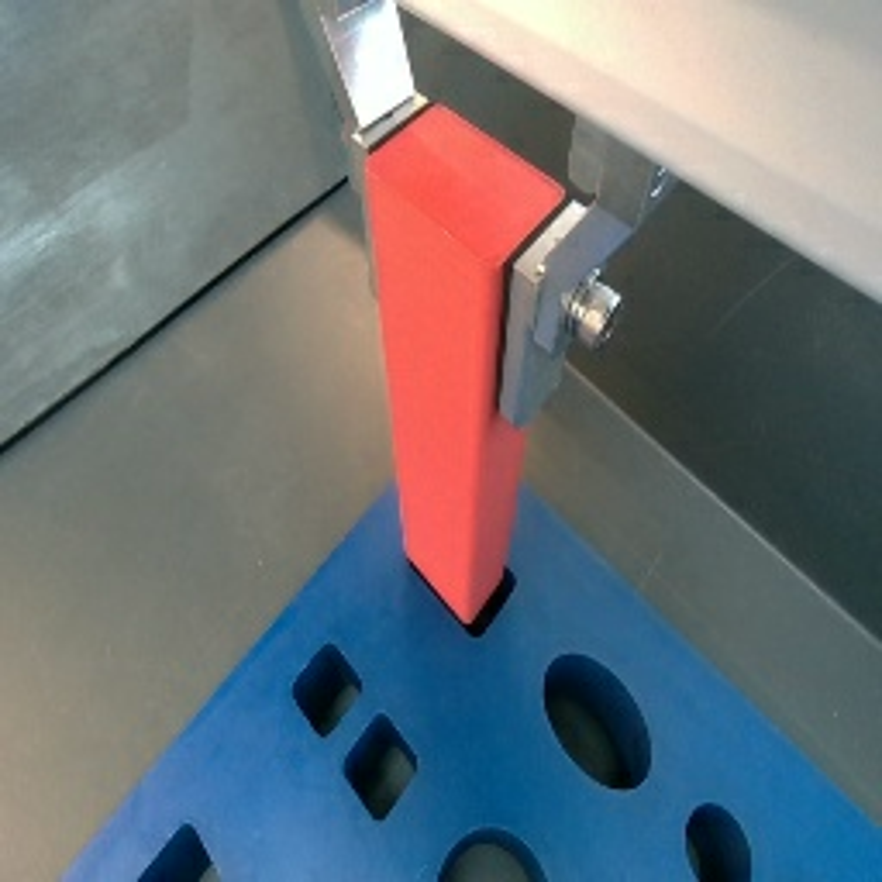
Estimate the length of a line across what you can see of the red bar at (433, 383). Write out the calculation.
Physical size ≈ 14.2 cm
Opposite edges: (407, 557), (472, 127)
Size in pixels = √((472 − 407)² + (557 − 127)²) = 435 px
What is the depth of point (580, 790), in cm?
19.9
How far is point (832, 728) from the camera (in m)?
0.249
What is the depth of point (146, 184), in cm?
37.6
